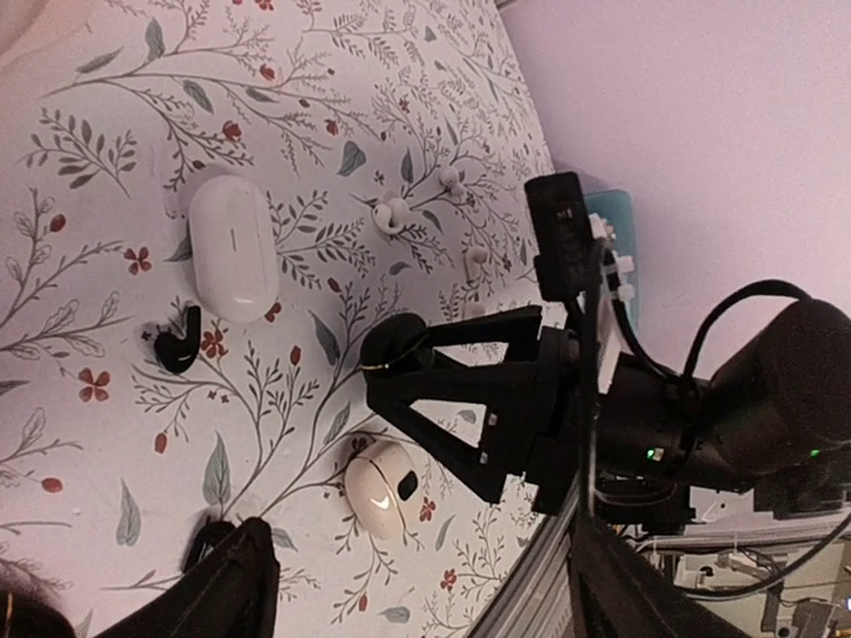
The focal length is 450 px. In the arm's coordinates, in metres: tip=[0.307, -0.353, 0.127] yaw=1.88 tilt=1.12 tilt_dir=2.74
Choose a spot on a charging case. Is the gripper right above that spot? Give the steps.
Charging case: pixel (234, 259)
Where the gripper would land: (189, 490)
Offset right in the image: about -0.001 m
Offset up in the image: about 0.096 m
Image right, in the arm's axes = (cos(yaw), sin(yaw)) = (cos(1.88), sin(1.88)) = (-0.304, 0.953)
Image up, in the arm's axes = (-sin(yaw), cos(yaw)) = (-0.953, -0.304)
Move = offset right * image right + offset up * image up = -0.001 * (-0.304, 0.953) + 0.096 * (-0.953, -0.304) = (-0.091, -0.030) m
Goal = tip + move = (0.307, -0.353) + (-0.091, -0.030) = (0.216, -0.383) m
Distance to move = sqrt((-0.091)^2 + (-0.030)^2) = 0.096 m
Lined up (within 0.02 m)? 0.096 >= 0.02, so no
